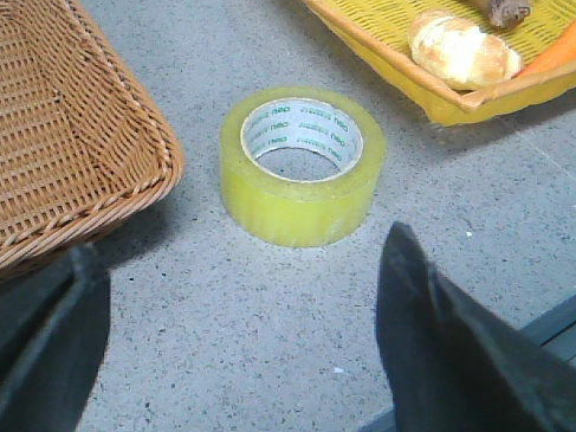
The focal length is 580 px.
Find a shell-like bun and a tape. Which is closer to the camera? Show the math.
Shell-like bun: pixel (470, 58), depth ≈ 44.9 cm
Tape: pixel (288, 212), depth ≈ 35.5 cm
Depths: 35.5 < 44.9
Answer: tape
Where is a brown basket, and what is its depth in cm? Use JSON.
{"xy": [25, 143], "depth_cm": 41.4}
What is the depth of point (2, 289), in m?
0.346
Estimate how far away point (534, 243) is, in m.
0.391
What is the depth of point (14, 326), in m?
0.080
